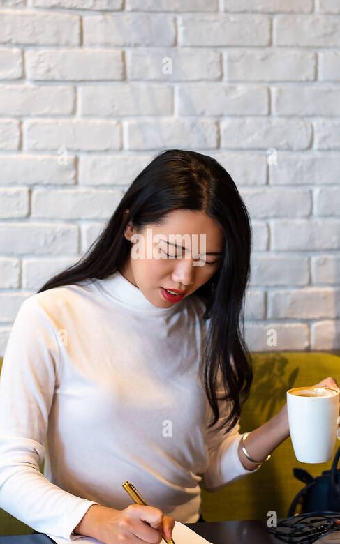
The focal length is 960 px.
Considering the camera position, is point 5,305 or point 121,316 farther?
point 5,305

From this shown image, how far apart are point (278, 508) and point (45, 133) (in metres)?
1.02

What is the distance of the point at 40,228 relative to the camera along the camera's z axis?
7.28 ft

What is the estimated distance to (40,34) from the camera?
219 cm

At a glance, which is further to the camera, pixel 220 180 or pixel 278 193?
pixel 278 193

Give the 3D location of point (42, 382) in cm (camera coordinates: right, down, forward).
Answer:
(-22, 19, 165)

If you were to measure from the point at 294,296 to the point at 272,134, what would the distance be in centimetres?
40

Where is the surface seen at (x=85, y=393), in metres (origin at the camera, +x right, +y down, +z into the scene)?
(-0.15, 0.21, 1.69)

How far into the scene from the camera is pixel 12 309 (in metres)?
2.22

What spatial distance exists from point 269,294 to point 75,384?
791 mm

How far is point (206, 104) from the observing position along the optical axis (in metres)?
2.28

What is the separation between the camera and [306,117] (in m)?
2.34

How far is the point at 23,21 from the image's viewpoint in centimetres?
218

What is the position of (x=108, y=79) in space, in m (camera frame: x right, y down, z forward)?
(-0.14, -0.45, 2.23)

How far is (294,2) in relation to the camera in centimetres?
231

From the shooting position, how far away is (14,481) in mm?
1515

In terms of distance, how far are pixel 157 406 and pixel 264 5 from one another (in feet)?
3.52

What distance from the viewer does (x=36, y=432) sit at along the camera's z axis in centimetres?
161

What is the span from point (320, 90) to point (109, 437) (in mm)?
1090

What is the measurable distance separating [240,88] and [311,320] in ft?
1.96

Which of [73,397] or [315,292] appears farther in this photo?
[315,292]
